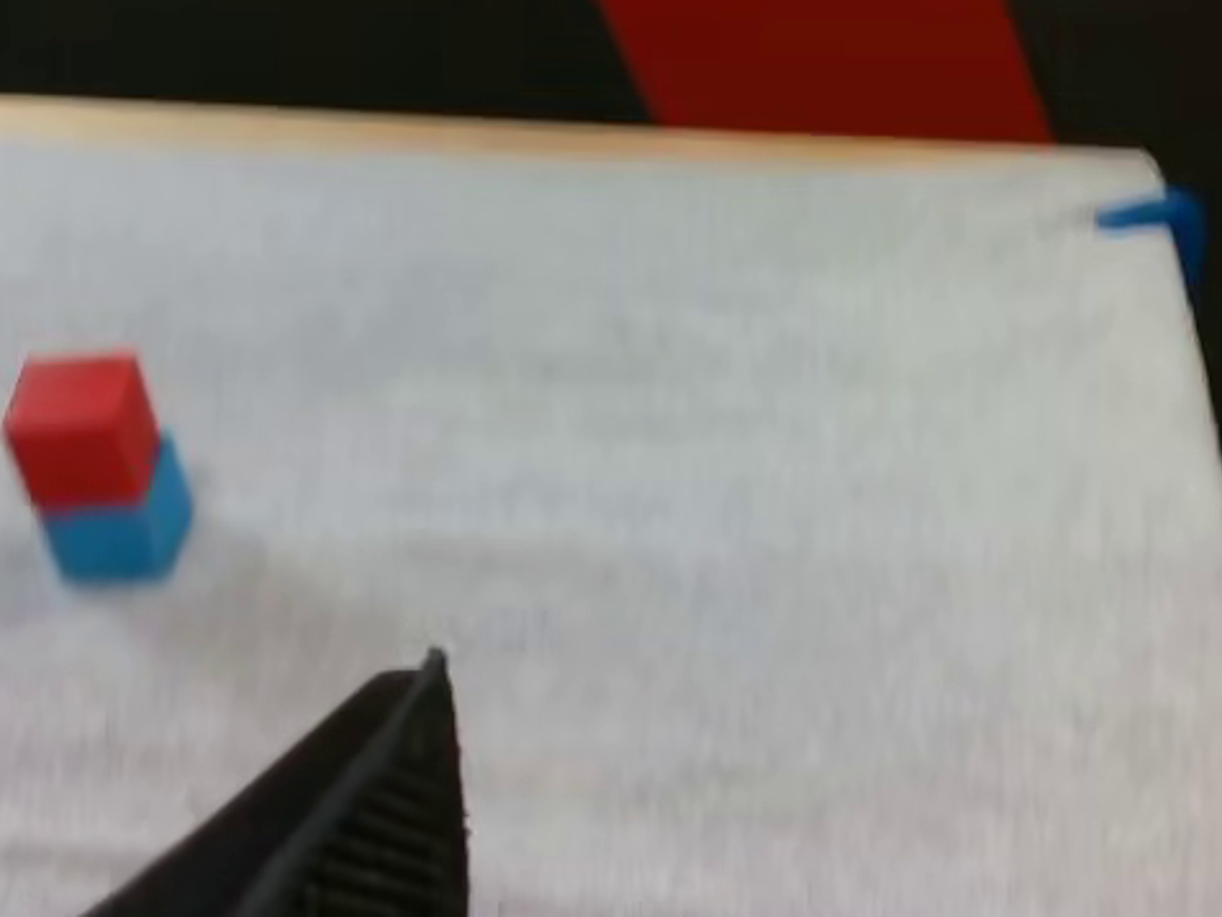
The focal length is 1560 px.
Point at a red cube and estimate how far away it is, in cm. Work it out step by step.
Position in the image: (83, 435)
Endpoints: (76, 358), (85, 504)
Span in pixels = sqrt((85 - 76)^2 + (504 - 358)^2) = 146 px
Physical span: about 5.3 cm
Depth = focal length * physical span / span in pixels = 1560 * 5.3 / 146 = 56.6 cm
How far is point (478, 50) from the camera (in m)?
1.204
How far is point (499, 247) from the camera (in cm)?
78.6
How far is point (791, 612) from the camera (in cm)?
58.5
